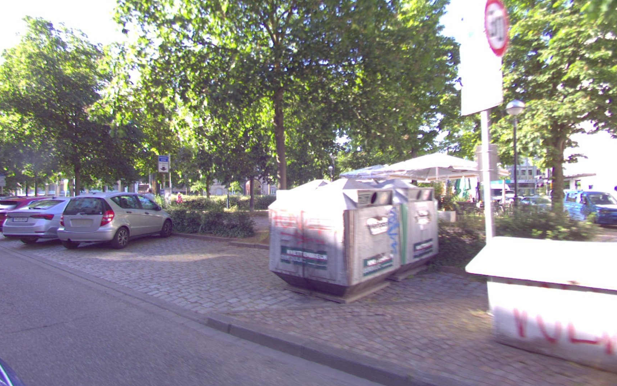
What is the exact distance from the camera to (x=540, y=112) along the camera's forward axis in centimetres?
1322

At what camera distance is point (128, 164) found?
70.0 feet

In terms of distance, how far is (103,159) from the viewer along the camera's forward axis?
848 inches

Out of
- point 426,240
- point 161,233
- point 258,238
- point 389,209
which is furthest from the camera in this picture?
point 161,233

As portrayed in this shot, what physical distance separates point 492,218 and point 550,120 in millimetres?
8622

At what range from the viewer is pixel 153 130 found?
22.8 metres

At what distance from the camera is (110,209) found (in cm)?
959

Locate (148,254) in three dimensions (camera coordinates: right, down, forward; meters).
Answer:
(-4.26, 1.59, 9.39)

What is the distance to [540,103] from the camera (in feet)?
43.6

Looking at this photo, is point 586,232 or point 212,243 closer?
point 586,232

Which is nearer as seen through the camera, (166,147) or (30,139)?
(30,139)

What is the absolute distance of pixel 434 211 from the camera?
661 cm

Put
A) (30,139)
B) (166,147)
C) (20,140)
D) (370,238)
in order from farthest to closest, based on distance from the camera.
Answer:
(166,147) → (30,139) → (20,140) → (370,238)

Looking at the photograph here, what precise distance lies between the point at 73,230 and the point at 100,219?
0.81 m

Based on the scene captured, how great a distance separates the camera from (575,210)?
5.44m

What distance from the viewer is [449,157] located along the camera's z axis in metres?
15.9

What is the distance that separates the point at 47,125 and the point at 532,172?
246 feet

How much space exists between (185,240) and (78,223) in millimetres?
3497

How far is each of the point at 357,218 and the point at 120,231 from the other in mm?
7858

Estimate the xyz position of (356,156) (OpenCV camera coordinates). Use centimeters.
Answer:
(533, -396, 4085)

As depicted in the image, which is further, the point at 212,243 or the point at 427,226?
the point at 212,243

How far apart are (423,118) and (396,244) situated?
497 centimetres

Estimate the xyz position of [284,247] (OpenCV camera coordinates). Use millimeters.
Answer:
(-622, 1356, 9183)
